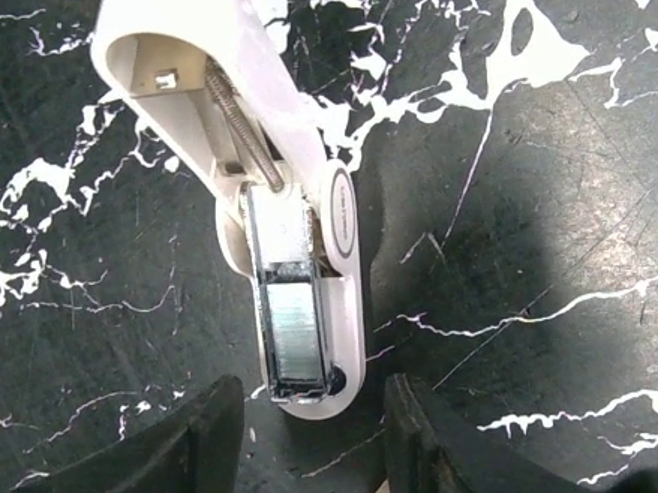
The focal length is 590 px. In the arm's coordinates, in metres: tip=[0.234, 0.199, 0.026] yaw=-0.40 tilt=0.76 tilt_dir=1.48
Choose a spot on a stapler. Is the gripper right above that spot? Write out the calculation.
Stapler: pixel (183, 47)
Going straight down, the gripper lands at: (313, 385)
Error right in the picture ≈ -0.005 m
Error up in the picture ≈ 0.068 m
Picture right, in the arm's axes = (cos(yaw), sin(yaw)) = (cos(-0.40), sin(-0.40)) = (0.921, -0.389)
Picture up, in the arm's axes = (-sin(yaw), cos(yaw)) = (0.389, 0.921)
Move = error right · picture right + error up · picture up = -0.005 · (0.921, -0.389) + 0.068 · (0.389, 0.921) = (0.022, 0.065) m
Goal = tip + move = (0.234, 0.199) + (0.022, 0.065) = (0.256, 0.264) m
Length of the move = √(0.022² + 0.065²) = 0.069 m
Lined up (within 0.02 m)? 0.069 ≥ 0.02, so no
